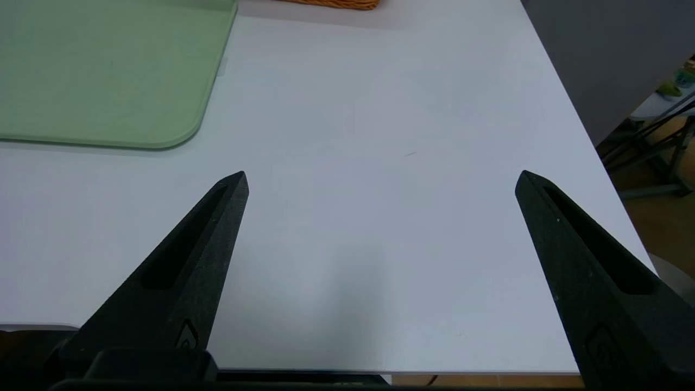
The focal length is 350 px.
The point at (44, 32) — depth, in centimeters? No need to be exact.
Maybe 36 centimeters.
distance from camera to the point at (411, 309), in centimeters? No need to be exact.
Approximately 25 centimeters.
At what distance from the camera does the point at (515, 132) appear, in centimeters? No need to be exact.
Depth: 37 centimeters.
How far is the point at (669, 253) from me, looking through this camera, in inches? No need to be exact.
It's 51 inches away.
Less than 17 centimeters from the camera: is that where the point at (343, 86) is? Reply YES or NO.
NO
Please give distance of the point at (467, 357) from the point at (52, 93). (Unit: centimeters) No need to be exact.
The distance is about 42 centimeters.
